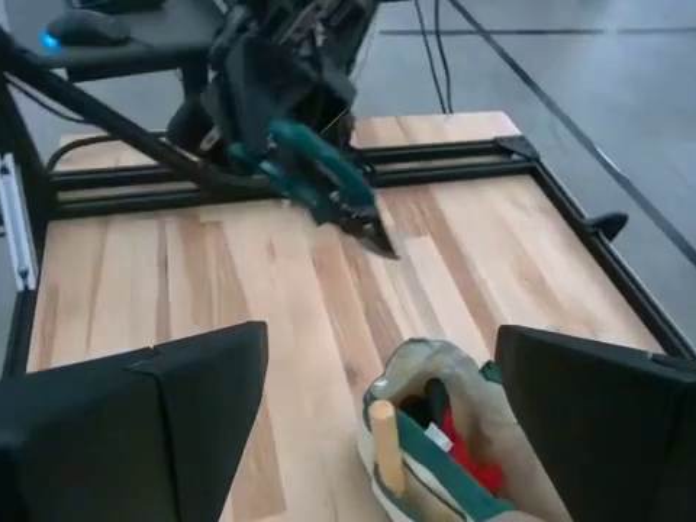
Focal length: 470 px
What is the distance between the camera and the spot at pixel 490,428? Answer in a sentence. The scene depth at the spot at pixel 490,428 is 0.414 m.
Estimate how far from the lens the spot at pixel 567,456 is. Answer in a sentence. From the viewpoint of this photo, the spot at pixel 567,456 is 0.085 m away.
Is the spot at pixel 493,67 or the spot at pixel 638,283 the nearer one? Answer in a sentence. In this photo, of the spot at pixel 493,67 and the spot at pixel 638,283, the one closer to the camera is the spot at pixel 638,283.
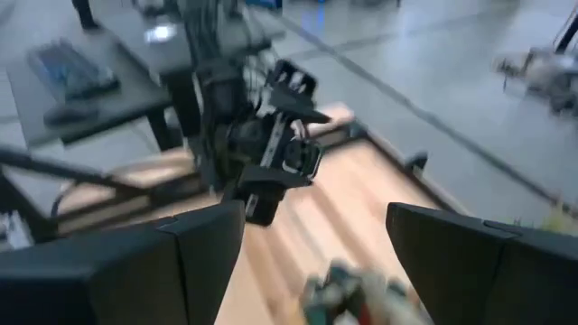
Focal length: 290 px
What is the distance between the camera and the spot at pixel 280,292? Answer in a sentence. The scene depth at the spot at pixel 280,292 is 0.489 m.
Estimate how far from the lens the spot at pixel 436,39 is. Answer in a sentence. From the viewpoint of this photo, the spot at pixel 436,39 is 3.713 m away.
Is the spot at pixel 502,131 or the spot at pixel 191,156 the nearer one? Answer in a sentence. In this photo, of the spot at pixel 502,131 and the spot at pixel 191,156, the one closer to the camera is the spot at pixel 191,156.
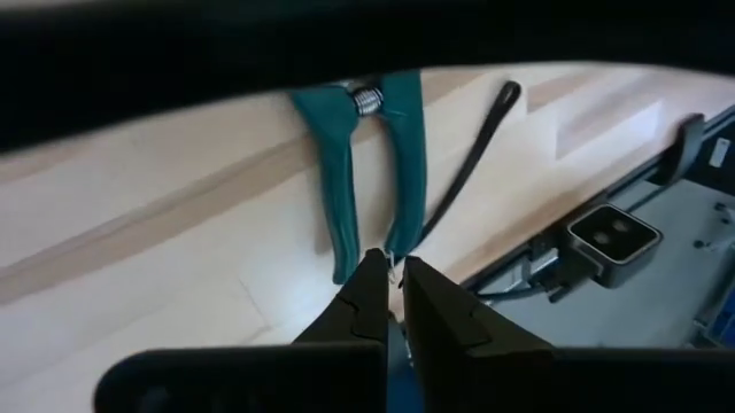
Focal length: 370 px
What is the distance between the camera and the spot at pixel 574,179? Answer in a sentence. The scene depth at the spot at pixel 574,179 is 0.259 m.
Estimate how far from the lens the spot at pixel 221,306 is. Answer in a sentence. From the viewpoint of this photo, the spot at pixel 221,306 is 0.163 m away.
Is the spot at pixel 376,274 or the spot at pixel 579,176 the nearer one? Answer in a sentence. In this photo, of the spot at pixel 376,274 and the spot at pixel 579,176, the one closer to the camera is the spot at pixel 376,274.
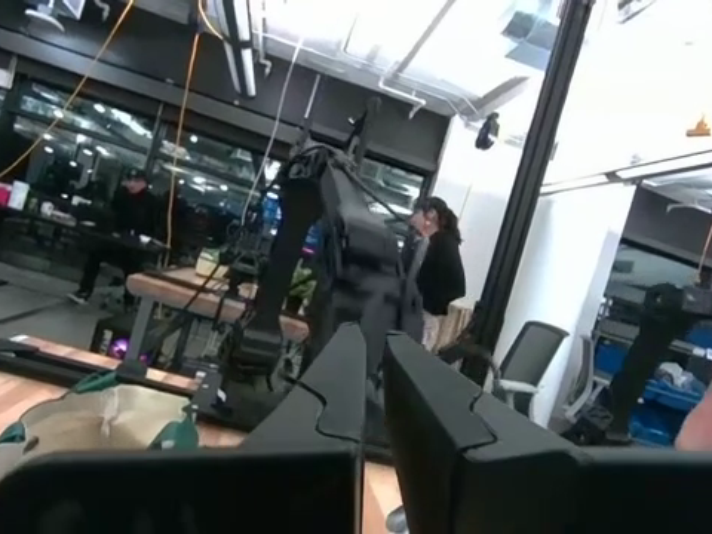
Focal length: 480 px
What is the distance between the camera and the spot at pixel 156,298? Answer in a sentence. The scene depth at the spot at pixel 156,298 is 1.914 m.
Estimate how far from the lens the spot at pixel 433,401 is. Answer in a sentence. From the viewpoint of this photo, the spot at pixel 433,401 is 0.073 m away.
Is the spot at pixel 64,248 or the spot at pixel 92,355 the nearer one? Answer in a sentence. In this photo, of the spot at pixel 64,248 and the spot at pixel 92,355, the one closer to the camera is the spot at pixel 92,355.
